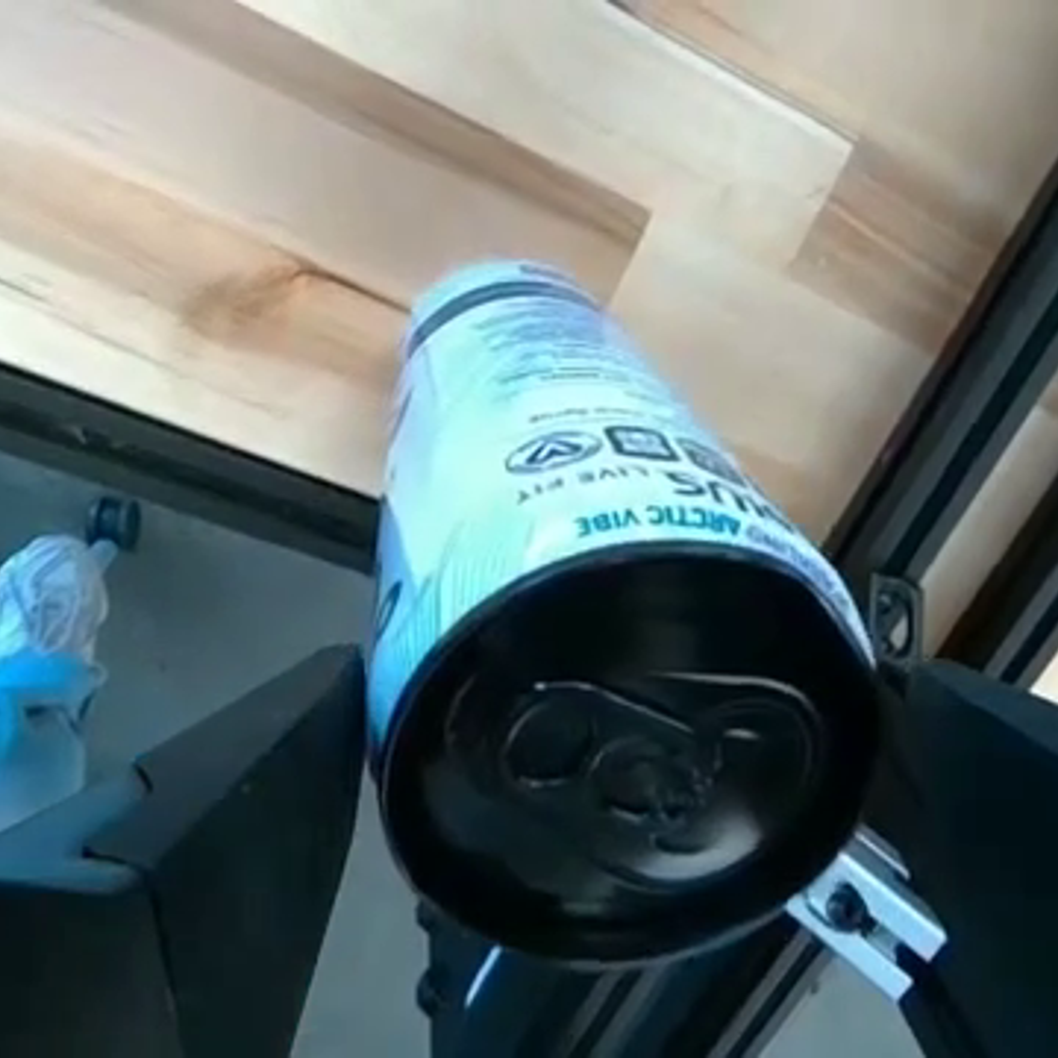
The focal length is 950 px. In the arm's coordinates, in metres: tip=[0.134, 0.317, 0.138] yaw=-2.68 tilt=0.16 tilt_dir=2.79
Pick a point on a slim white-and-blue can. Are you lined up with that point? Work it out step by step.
Slim white-and-blue can: pixel (583, 501)
Spot straight below the gripper: (658, 692)
Error right in the picture ~ -0.009 m
Error up in the picture ~ 0.025 m
Picture right, in the arm's axes = (cos(yaw), sin(yaw)) = (cos(-2.68), sin(-2.68)) = (-0.895, -0.445)
Picture up, in the arm's axes = (-sin(yaw), cos(yaw)) = (0.445, -0.895)
Move = error right * picture right + error up * picture up = -0.009 * (-0.895, -0.445) + 0.025 * (0.445, -0.895) = (0.019, -0.018) m
New position = tip + move = (0.134, 0.317) + (0.019, -0.018) = (0.153, 0.299) m
Distance to move = sqrt(0.019**2 + (-0.018)**2) = 0.026 m
Lined up (within 0.02 m)? 0.026 >= 0.02, so no
